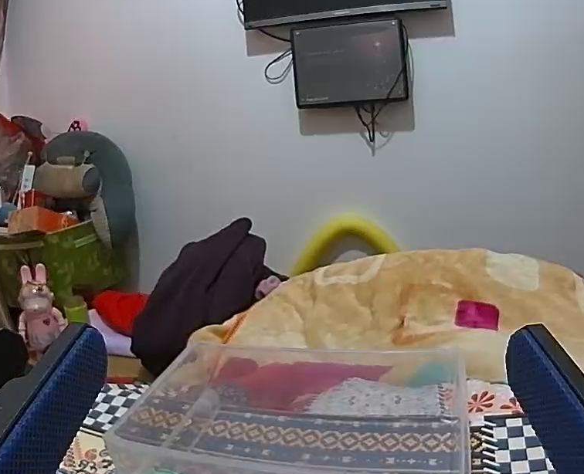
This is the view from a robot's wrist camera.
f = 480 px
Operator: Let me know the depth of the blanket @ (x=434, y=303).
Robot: 875 millimeters.
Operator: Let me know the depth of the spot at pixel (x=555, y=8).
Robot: 1349 millimeters.
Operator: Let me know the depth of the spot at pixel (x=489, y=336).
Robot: 752 millimeters.
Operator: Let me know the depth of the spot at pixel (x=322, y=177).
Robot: 1743 millimeters.
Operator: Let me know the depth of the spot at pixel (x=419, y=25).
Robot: 1506 millimeters.
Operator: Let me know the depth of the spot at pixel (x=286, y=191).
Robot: 1792 millimeters.
